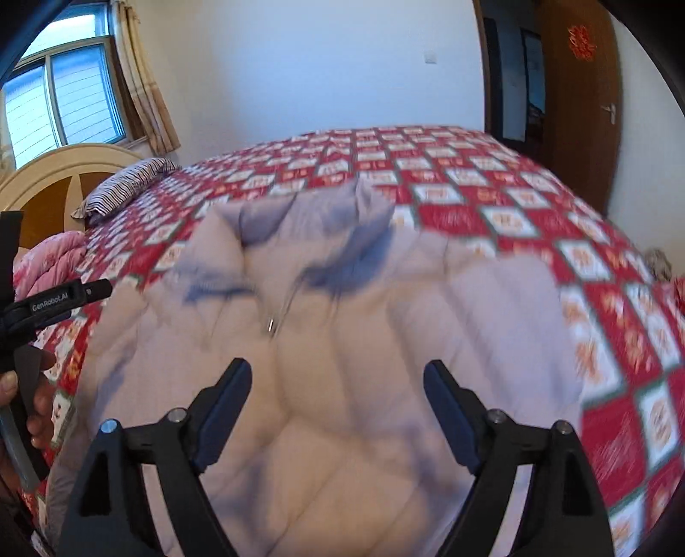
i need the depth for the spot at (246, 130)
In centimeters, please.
about 172.8 cm
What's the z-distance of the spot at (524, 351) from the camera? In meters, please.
about 0.139 m
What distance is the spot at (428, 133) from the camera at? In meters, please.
about 0.822 m
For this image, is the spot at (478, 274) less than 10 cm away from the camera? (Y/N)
N
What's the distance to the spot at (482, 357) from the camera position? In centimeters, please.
about 14.6 cm
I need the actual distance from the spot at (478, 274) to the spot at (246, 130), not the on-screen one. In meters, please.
about 2.164 m
